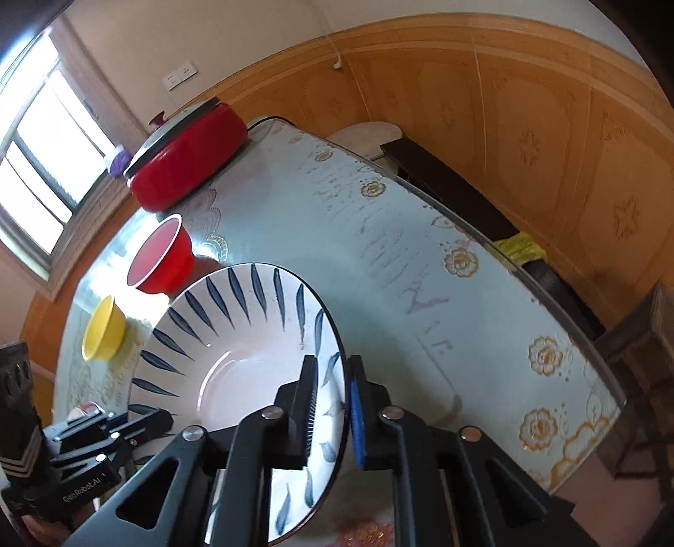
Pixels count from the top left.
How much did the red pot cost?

Can't tell from the photo.

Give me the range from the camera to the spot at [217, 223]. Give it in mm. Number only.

341

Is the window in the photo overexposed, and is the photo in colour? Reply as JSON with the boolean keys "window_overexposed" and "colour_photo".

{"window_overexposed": true, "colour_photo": true}

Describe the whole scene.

A tilted view shows a table with a floral-patterned surface, holding a red cooking pot, a red bowl, a yellow bowl and a white dish with dark blue leaf-like marks. Black gripper jaws are at the rim of the white dish, and another black robotic device is at the left. Behind the table are wood-panelled lower walls and a bright window.

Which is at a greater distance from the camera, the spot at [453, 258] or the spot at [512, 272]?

spot at [453, 258]

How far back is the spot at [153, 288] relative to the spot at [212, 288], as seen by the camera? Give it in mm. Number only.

75

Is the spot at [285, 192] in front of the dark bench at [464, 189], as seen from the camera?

Yes.

